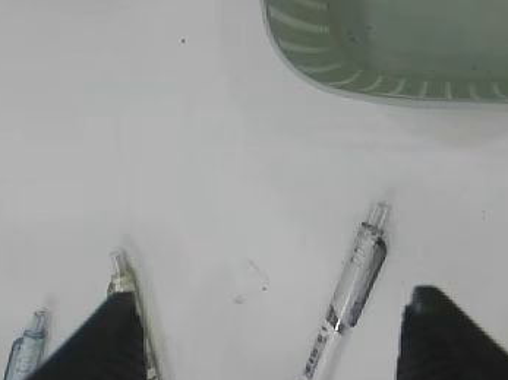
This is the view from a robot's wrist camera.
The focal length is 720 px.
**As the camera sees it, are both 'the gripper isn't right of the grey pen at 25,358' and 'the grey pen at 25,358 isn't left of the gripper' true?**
No

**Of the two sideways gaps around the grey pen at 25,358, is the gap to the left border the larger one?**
No

